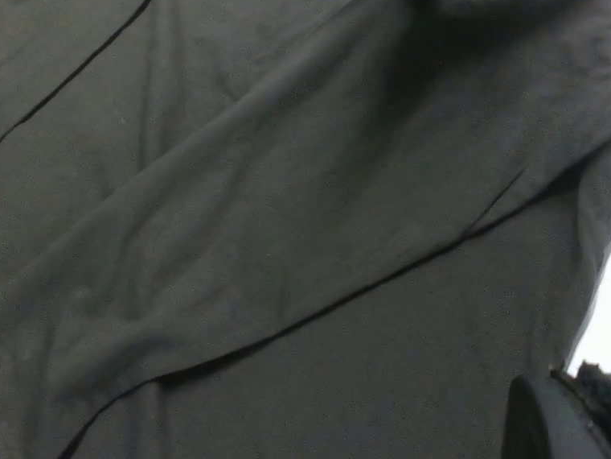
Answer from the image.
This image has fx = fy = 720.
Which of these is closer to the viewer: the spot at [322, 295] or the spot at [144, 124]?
the spot at [322, 295]
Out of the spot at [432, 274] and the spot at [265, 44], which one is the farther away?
the spot at [265, 44]
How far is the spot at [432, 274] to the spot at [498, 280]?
0.033 m
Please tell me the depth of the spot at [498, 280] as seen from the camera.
0.374 m
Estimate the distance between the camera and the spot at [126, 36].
0.515 m
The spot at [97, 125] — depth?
0.474 m
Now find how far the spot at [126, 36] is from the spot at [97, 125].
0.080 m
